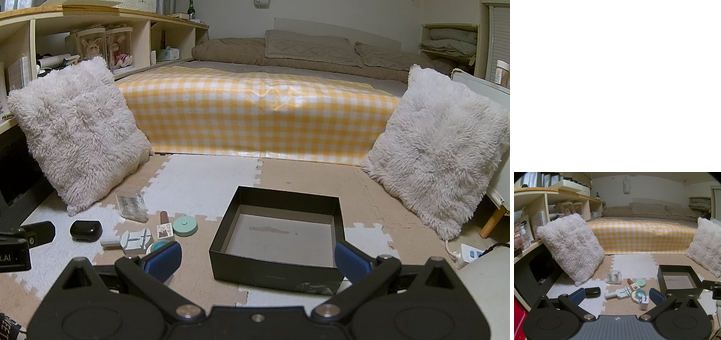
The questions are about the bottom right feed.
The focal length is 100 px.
Please compare point 659,237 and point 626,314 and say which is nearer to the camera. Point 626,314.
Of point 688,276 and point 594,185, which has the smaller depth? Point 688,276.
Need the farther of point 657,257 and point 571,259 from the camera. Point 657,257.
I'm checking: point 584,260 further than 320 mm from the camera? (Y/N) Y.
Distance, point 594,185 to point 657,257 (millimeters)? Approx. 2019 mm.
How much is the distance from point 626,314 to point 688,276 (millimeters)? Approx. 396 mm.
I'd like to know the distance between point 659,237 and point 571,259. [millimeters] Approx. 573 mm.
